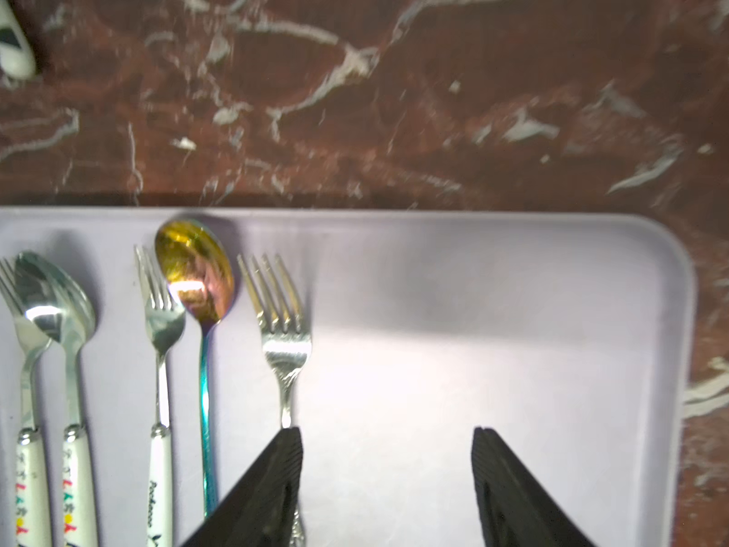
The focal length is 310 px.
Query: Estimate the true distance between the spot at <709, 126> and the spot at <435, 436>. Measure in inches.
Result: 7.8in
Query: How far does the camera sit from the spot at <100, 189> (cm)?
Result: 18.3cm
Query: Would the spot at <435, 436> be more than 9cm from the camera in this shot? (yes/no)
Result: Yes
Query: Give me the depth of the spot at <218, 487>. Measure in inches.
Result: 7.4in
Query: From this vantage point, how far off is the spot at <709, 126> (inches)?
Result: 5.3in
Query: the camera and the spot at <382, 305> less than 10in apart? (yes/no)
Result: Yes
